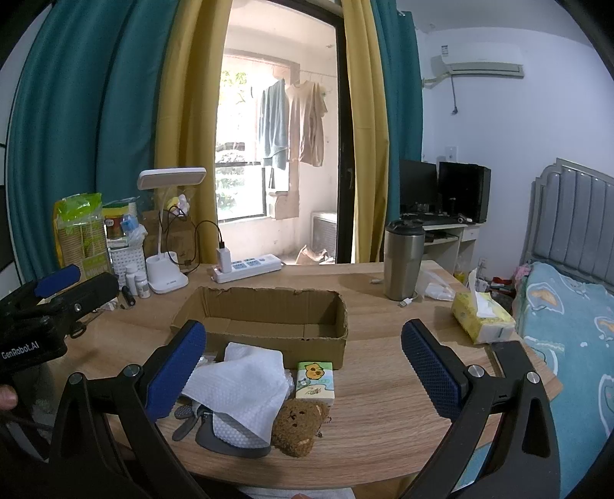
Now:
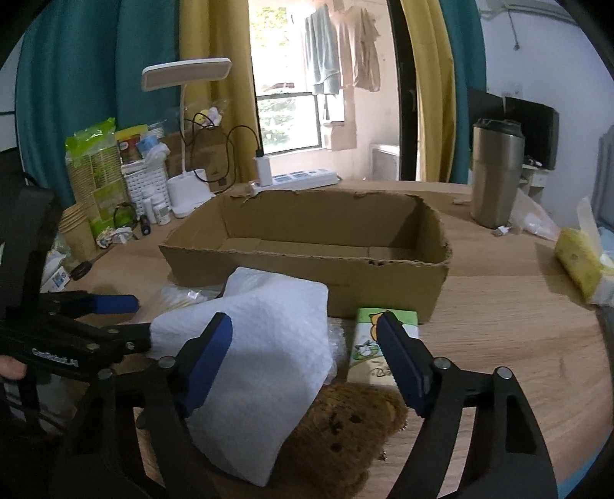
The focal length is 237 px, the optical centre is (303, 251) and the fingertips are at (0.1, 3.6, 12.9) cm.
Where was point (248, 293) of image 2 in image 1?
[242, 358]
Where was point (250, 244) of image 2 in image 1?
[223, 323]
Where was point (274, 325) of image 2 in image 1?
[259, 371]
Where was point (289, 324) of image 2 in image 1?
[266, 371]
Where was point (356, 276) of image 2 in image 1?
[295, 346]
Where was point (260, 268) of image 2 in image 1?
[243, 343]
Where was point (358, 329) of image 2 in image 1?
[299, 373]
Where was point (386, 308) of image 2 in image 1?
[314, 361]
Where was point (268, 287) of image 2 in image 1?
[252, 355]
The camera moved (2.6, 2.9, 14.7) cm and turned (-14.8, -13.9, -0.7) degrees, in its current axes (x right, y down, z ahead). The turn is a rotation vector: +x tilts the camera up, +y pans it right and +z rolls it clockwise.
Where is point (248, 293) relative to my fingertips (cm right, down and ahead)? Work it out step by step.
Same point in image 1: (242, 358)
Lens distortion: too large to triangulate
Depth ≈ 12.6 cm
Right of the camera = (x − centre x) × depth ÷ focal length = (248 − 303) × 12.6 ÷ 237 = -2.9 cm
Down from the camera = (y − centre y) × depth ÷ focal length = (293 − 251) × 12.6 ÷ 237 = 2.2 cm
Offset = (right, down, depth) − fingertips = (-2.9, 2.2, 12.6) − (0.1, 3.6, 12.9) = (-3.0, -1.4, -0.3) cm
Between the fingers? maybe
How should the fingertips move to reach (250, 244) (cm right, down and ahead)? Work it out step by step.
Same point in image 1: (223, 323)
Lens distortion: too large to triangulate
Depth ≈ 30.6 cm
Right of the camera ≈ -7.1 cm
Down from the camera ≈ -0.8 cm
Offset = (right, down, depth) − fingertips = (-7.1, -0.8, 30.6) − (0.1, 3.6, 12.9) = (-7.2, -4.4, 17.7) cm
Between the fingers? no
